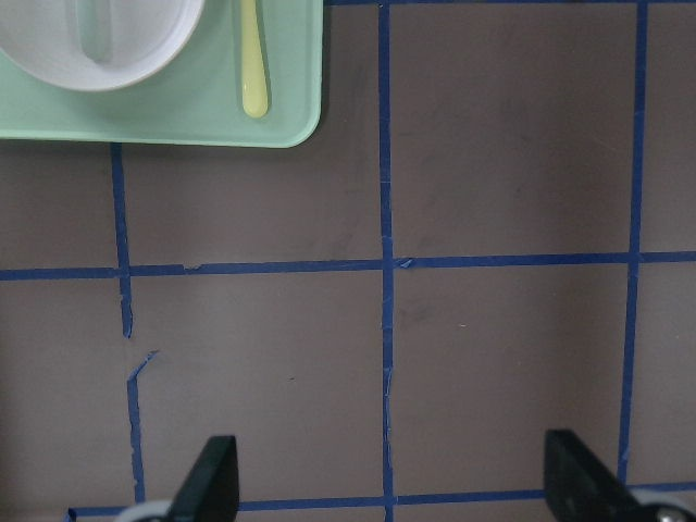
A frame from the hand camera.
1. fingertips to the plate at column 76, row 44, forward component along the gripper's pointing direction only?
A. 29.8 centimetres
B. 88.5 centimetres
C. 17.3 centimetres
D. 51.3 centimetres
A
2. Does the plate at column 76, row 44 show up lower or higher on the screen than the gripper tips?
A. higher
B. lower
A
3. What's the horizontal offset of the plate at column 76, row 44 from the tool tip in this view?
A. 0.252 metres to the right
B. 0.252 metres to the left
B
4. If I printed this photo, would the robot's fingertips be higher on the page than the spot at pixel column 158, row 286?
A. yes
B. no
B
